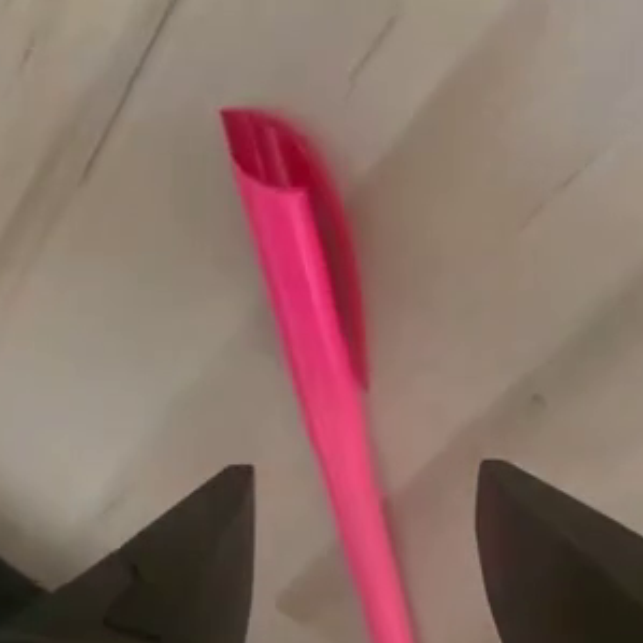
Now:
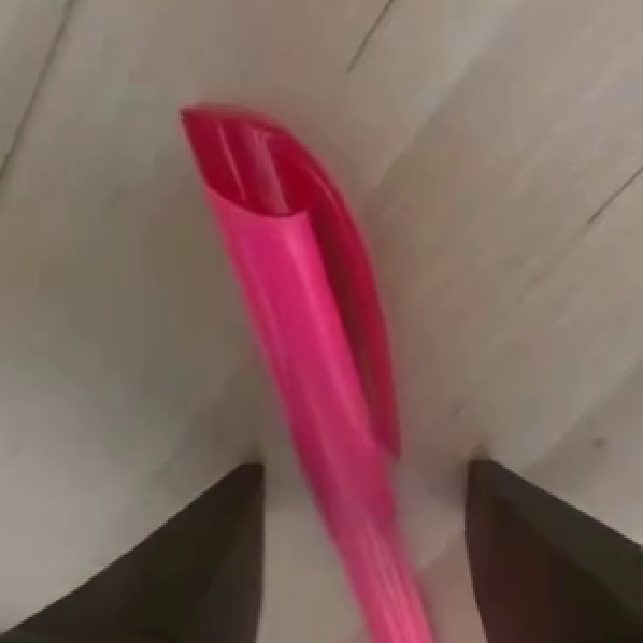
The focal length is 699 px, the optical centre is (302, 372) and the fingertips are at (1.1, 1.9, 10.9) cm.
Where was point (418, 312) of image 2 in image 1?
[395, 273]
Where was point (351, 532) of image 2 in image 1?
[332, 460]
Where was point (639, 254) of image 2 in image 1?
[573, 243]
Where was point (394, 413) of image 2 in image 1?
[367, 355]
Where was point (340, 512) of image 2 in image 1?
[323, 442]
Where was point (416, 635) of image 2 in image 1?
[383, 558]
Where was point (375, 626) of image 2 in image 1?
[349, 547]
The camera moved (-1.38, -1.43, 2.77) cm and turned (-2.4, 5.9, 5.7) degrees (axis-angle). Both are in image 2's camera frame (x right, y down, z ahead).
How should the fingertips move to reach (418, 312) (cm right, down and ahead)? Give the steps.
Match in image 1: (395, 273)
Lens distortion: small
Without the rotation = (395, 273) rotated by (2.4, -5.9, -5.7) degrees = (311, 239)
Disparity in x = 311 - 418 = -107 px
Pixels from centre = 311 - 302 = 9 px
Depth = (focal length * move right - pixels from centre * move ahead) / disparity = (699 * (-1.38) - 9 * 2.77) / (-107) = (-964.62 - 24.93) / (-107) = -989.55 / (-107) = 9.2 cm
Right of the camera = (x - centre x) * depth / focal length = (418 - 302) * 9.2 / 699 = 1.5 cm
Down from the camera = (y - centre y) * depth / focal length = (312 - 372) * 9.2 / 699 = -0.8 cm
From the fingertips = (right, down, depth) - fingertips = (1.5, -0.8, 9.2) - (1.1, 1.9, 10.9) = (0.4, -2.7, -1.7) cm
Between the fingers? no
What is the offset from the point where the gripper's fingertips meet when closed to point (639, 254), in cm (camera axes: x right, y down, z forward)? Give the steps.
Match in image 1: (573, 243)
Lens distortion: small
Without the rotation = (573, 243) rotated by (2.4, -5.9, -5.7) degrees = (480, 195)
Disparity in x = 480 - 639 = -159 px
Pixels from centre = 480 - 302 = 178 px
Depth = (focal length * move right - pixels from centre * move ahead) / disparity = (699 * (-1.38) - 178 * 2.77) / (-159) = (-964.62 - 493.06) / (-159) = -1457.68 / (-159) = 9.2 cm
Right of the camera = (x - centre x) * depth / focal length = (639 - 302) * 9.2 / 699 = 4.4 cm
Down from the camera = (y - centre y) * depth / focal length = (254 - 372) * 9.2 / 699 = -1.6 cm
From the fingertips = (right, down, depth) - fingertips = (4.4, -1.6, 9.2) - (1.1, 1.9, 10.9) = (3.3, -3.5, -1.7) cm
Between the fingers? no
